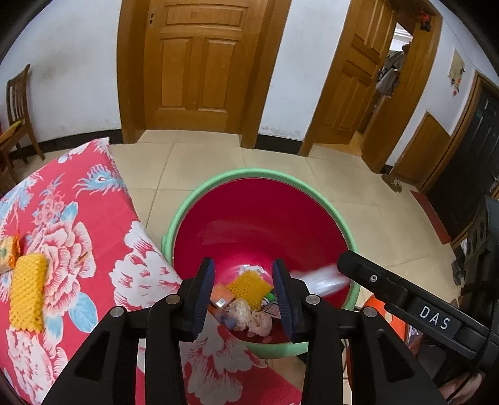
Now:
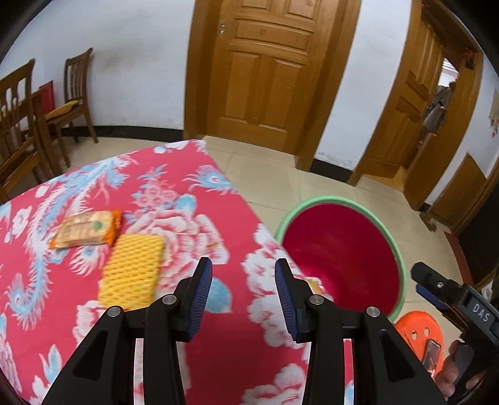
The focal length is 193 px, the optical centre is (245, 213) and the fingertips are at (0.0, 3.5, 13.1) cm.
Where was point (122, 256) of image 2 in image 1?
[17, 280]
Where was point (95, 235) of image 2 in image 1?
[4, 263]
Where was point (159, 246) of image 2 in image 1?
[37, 265]
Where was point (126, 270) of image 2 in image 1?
[20, 292]
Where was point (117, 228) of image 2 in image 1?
[18, 252]
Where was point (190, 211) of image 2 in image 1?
[71, 220]
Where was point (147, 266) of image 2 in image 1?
[30, 286]
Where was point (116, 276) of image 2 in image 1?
[16, 299]
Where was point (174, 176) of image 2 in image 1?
[66, 185]
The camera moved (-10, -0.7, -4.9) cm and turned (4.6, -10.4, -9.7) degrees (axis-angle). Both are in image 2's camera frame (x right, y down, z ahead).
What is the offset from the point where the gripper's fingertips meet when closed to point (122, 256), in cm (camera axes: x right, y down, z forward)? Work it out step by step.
Same point in image 1: (17, 280)
Lens distortion: too large to triangulate
Estimated depth ≈ 15.9 cm
Right of the camera ≈ -12.2 cm
Down from the camera ≈ 4.3 cm
Offset = (right, down, depth) - fingertips = (-12.2, 4.3, 15.9) - (0.0, 3.5, 13.1) = (-12.2, 0.8, 2.8) cm
Would the fingertips close on that exact spot? no
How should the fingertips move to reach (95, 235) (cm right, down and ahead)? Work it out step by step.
Same point in image 1: (4, 263)
Lens distortion: too large to triangulate
Estimated depth ≈ 16.5 cm
Right of the camera ≈ -16.5 cm
Down from the camera ≈ 2.5 cm
Offset = (right, down, depth) - fingertips = (-16.5, 2.5, 16.5) - (0.0, 3.5, 13.1) = (-16.5, -1.0, 3.4) cm
Would the fingertips close on that exact spot? no
